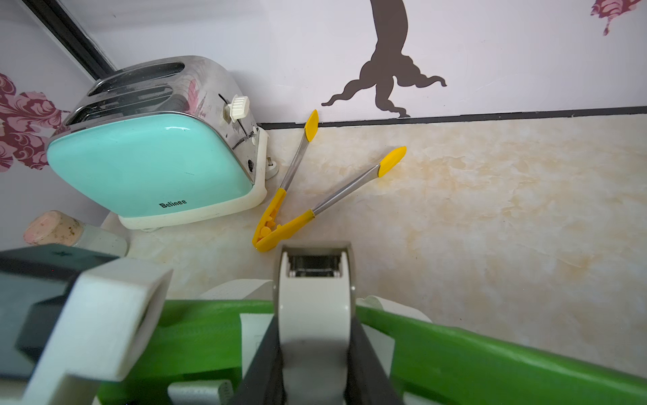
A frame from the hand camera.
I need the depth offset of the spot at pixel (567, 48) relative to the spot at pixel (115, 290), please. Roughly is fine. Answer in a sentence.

The depth gap between the spot at pixel (115, 290) and the farther spot at pixel (567, 48) is 32 cm.

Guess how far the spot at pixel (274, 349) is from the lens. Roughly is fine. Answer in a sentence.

The spot at pixel (274, 349) lies at roughly 7 cm from the camera.

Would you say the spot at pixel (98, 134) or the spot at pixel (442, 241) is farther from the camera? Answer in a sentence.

In terms of distance to the camera, between the spot at pixel (98, 134) and the spot at pixel (442, 241) the larger belongs to the spot at pixel (442, 241).

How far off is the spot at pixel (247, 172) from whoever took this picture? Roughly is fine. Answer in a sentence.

The range from the camera to the spot at pixel (247, 172) is 37 cm.

